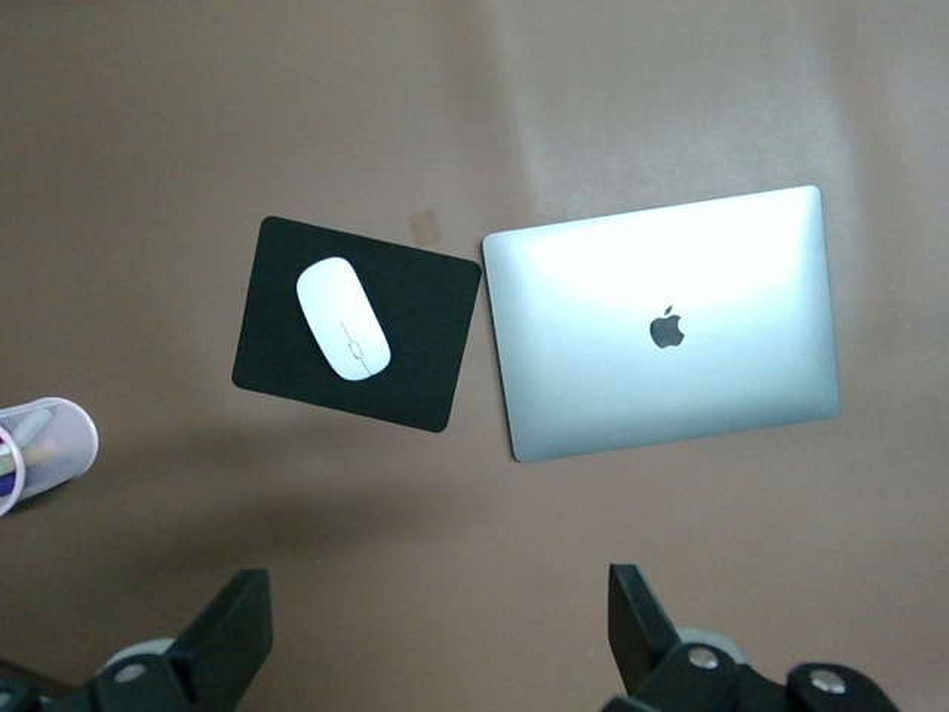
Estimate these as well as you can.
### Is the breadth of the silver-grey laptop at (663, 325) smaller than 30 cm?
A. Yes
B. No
A. Yes

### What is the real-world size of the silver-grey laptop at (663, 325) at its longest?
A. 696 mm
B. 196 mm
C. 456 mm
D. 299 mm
D. 299 mm

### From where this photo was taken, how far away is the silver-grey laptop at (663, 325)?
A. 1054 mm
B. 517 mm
B. 517 mm

